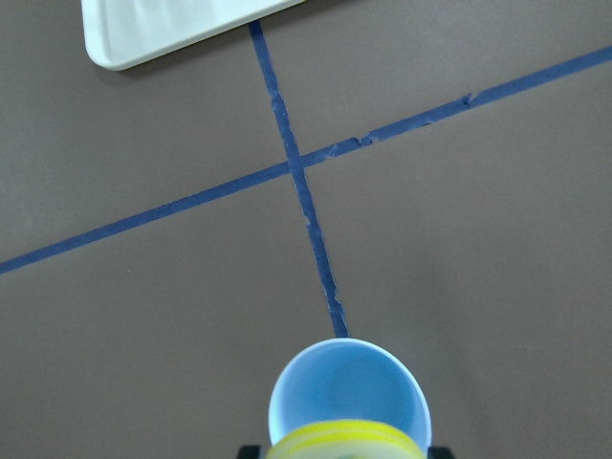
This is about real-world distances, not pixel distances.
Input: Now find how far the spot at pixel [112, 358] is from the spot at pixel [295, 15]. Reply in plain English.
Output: About 30.5 cm apart.
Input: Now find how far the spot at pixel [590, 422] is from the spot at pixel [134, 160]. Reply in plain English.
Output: About 36.9 cm apart.
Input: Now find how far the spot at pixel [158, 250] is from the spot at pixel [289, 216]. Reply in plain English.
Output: About 10.8 cm apart.
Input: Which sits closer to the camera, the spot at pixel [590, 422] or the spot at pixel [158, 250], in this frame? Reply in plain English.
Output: The spot at pixel [590, 422] is closer.
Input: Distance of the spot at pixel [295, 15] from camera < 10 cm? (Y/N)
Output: N
